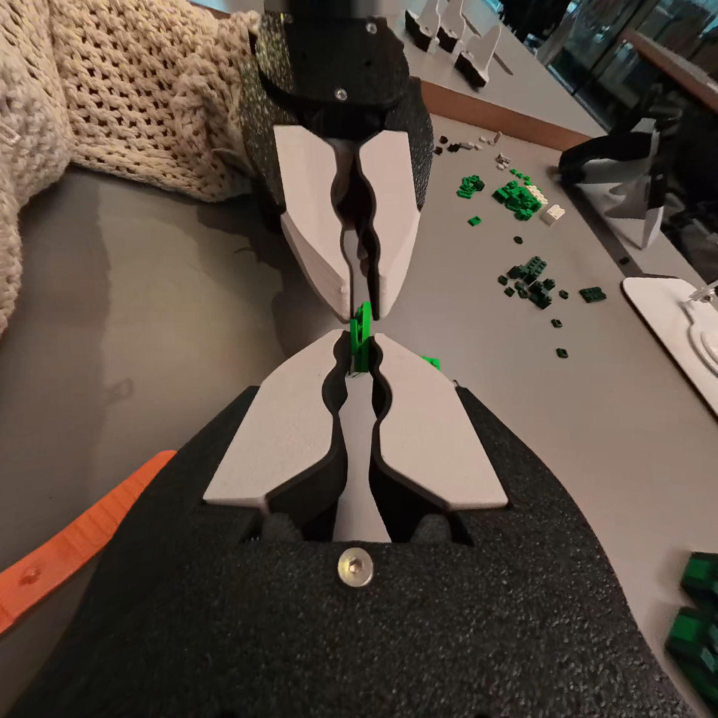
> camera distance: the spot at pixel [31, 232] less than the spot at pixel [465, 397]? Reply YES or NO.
NO
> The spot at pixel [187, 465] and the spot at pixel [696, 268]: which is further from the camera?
spot at pixel [696, 268]
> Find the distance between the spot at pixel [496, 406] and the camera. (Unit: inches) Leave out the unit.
8.5
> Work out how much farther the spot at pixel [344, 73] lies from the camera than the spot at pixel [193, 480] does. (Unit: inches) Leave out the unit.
3.0
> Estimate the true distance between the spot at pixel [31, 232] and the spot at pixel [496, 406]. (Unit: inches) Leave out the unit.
12.0
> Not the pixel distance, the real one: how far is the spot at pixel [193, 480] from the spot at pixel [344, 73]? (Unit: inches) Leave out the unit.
7.1
